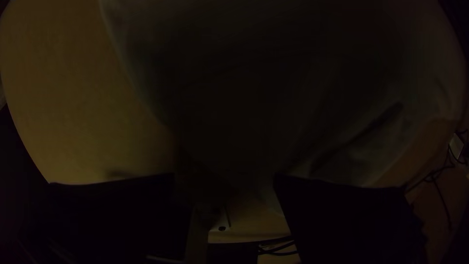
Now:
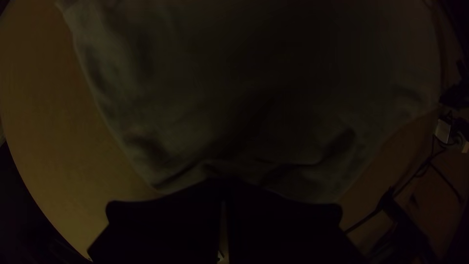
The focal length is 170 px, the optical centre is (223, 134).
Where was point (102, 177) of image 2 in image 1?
[95, 113]
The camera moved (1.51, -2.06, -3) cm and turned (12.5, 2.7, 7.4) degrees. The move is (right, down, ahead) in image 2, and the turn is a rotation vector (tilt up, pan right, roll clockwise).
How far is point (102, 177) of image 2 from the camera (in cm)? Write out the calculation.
Same point in image 1: (95, 113)
Lens distortion: too large to triangulate
Depth by eye ≈ 11.3 cm
